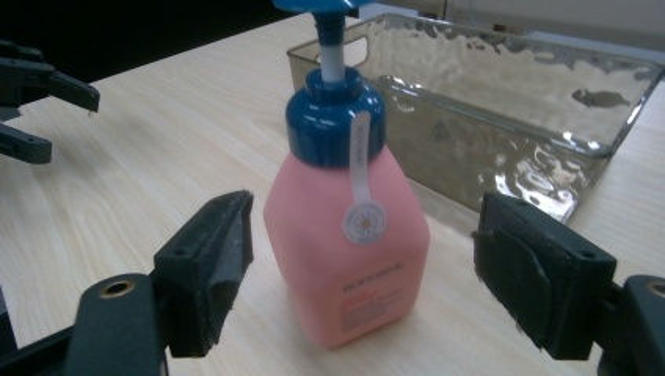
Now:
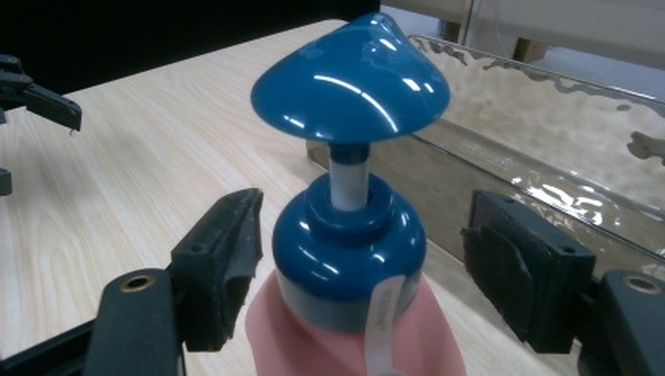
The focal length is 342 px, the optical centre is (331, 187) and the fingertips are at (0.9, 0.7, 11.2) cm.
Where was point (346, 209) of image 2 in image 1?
[332, 81]
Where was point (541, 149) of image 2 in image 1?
[501, 104]
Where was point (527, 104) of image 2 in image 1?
[485, 65]
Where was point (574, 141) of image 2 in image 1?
[526, 94]
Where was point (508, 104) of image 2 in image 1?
[470, 67]
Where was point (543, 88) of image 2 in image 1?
[497, 50]
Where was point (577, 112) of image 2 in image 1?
[525, 68]
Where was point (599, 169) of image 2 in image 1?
[550, 117]
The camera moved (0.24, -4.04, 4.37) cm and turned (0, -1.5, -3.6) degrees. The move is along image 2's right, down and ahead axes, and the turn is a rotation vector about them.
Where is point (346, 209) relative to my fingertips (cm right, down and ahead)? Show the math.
Match in image 1: (332, 81)
Lens distortion: small
Corrected for the turn = (332, 81) rotated by (0, 1.5, 3.6) degrees = (348, 81)
Disparity in y = 81 - 209 = -128 px
Pixels from centre = 81 - 187 = -106 px
Depth = (focal length * move down - pixels from centre * move ahead) / disparity = (342 * (-4.04) - (-106) * 4.37) / (-128) = (-1381.68 - (-463.22)) / (-128) = -918.46 / (-128) = 7.2 cm
Right of the camera = (x - centre x) * depth / focal length = (346 - 331) * 7.2 / 342 = 0.3 cm
Down from the camera = (y - centre y) * depth / focal length = (209 - 187) * 7.2 / 342 = 0.5 cm
Offset = (right, down, depth) - fingertips = (0.3, 0.5, 7.2) - (0.9, 0.7, 11.2) = (-0.6, -0.2, -4.0) cm
If I closed now, would that point be between the fingertips? maybe
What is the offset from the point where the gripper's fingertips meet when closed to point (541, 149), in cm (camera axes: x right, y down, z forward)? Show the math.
Match in image 1: (501, 104)
Lens distortion: small
Corrected for the turn = (501, 104) rotated by (0, 1.5, 3.6) degrees = (517, 114)
Disparity in y = 114 - 149 = -35 px
Pixels from centre = 114 - 187 = -73 px
Depth = (focal length * move down - pixels from centre * move ahead) / disparity = (342 * (-4.04) - (-73) * 4.37) / (-35) = (-1381.68 - (-319.01)) / (-35) = -1062.67 / (-35) = 30.4 cm
Right of the camera ~ 18.9 cm
Down from the camera ~ -3.4 cm
Offset = (right, down, depth) - fingertips = (18.9, -3.4, 30.4) - (0.9, 0.7, 11.2) = (18.0, -4.1, 19.2) cm
If I closed now, would that point be between the fingertips? no
